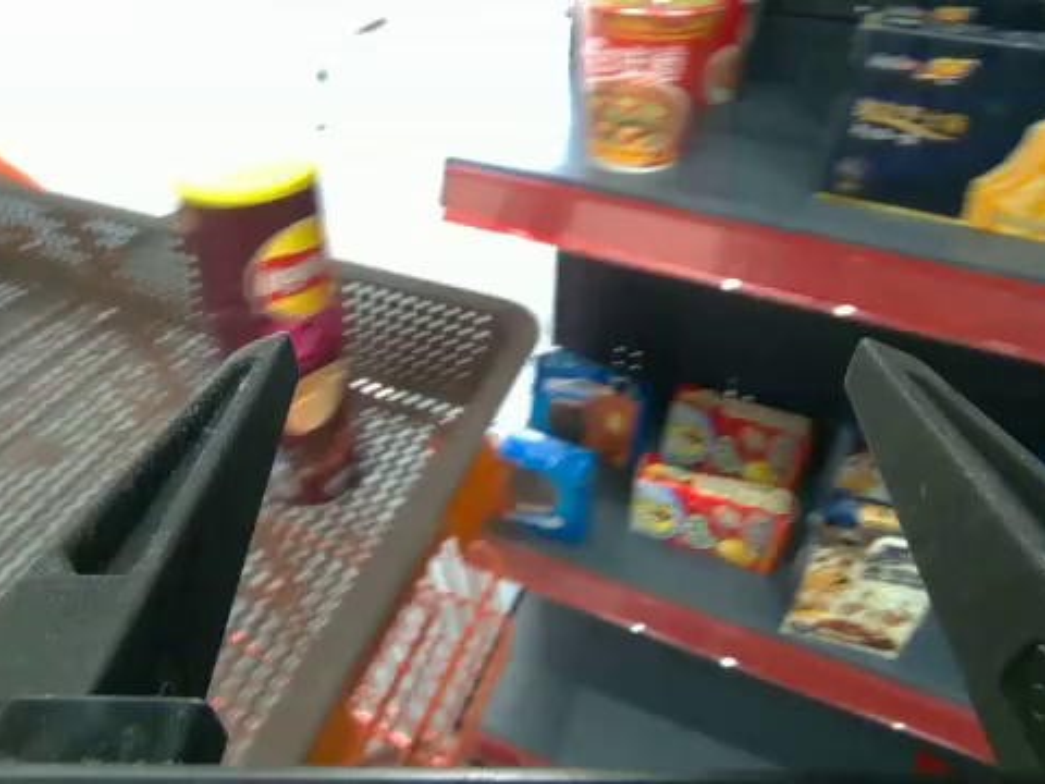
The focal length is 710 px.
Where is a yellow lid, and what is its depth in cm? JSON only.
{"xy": [251, 186], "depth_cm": 29.4}
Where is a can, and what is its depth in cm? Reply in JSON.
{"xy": [649, 35], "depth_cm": 42.5}
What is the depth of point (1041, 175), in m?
0.412
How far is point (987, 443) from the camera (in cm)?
9.6
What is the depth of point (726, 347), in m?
0.806
